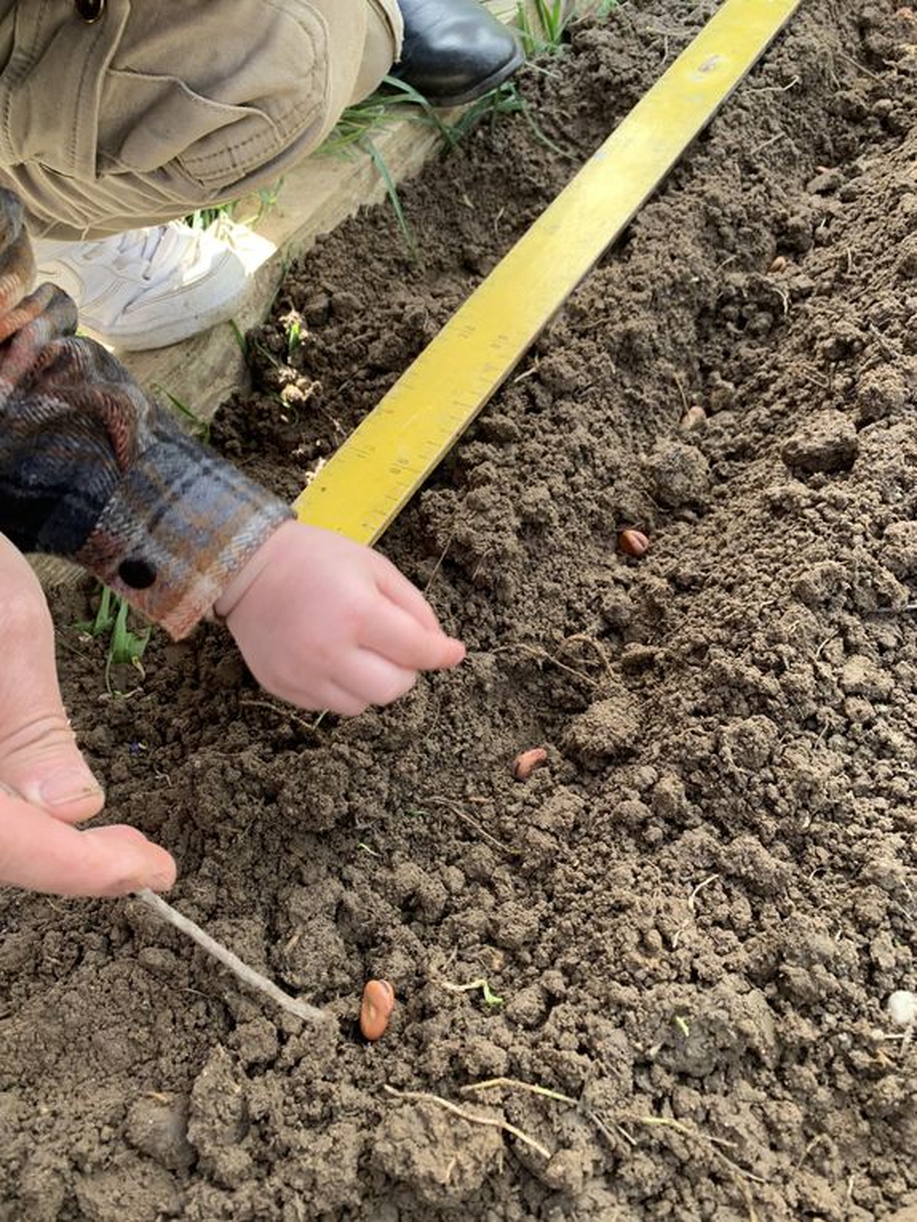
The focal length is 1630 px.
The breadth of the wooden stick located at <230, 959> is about 5 millimetres.
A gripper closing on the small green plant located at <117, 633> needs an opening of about 31 millimetres.
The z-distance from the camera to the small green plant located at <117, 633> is 717 millimetres.
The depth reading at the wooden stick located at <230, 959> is 572 millimetres.
